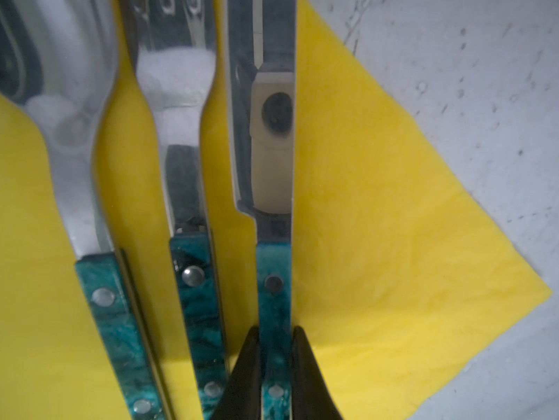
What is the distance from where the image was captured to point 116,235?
0.251 ft

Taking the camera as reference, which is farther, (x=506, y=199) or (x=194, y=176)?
(x=506, y=199)

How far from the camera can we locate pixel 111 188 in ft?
0.239

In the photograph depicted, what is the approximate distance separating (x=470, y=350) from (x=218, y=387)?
112 mm

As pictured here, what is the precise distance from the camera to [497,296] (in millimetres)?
101

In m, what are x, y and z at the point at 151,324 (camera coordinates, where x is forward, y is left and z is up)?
(0.088, 0.048, -0.040)

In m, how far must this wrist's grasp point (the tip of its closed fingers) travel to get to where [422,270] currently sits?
0.065

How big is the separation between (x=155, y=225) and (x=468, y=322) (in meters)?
0.133

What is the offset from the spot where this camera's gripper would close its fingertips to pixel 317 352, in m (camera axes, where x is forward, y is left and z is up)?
(0.006, -0.018, -0.007)

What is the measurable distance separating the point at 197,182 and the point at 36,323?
7.8 cm

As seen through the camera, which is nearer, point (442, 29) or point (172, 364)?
point (442, 29)

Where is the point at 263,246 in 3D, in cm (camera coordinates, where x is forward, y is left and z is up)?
(7.4, 0.5, -1.1)

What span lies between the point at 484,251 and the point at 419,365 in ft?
0.183

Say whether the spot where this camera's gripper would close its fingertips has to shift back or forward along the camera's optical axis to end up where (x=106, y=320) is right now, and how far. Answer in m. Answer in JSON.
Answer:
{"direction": "back", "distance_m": 0.018}

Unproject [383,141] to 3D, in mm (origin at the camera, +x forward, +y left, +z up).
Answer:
(79, -35, 22)

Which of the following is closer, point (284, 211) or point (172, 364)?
point (284, 211)

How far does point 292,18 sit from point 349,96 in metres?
0.026

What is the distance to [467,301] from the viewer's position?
10.1cm

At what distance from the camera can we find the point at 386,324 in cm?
10.1

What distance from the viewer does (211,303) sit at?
3.05 inches

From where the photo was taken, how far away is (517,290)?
10.1cm

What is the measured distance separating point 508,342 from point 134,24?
7.46 inches

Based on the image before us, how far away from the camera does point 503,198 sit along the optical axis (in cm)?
9.2

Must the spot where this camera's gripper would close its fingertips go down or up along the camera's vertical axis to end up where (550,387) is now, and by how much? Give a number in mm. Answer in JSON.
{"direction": "down", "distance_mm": 38}

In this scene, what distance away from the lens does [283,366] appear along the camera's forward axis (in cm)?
8.6
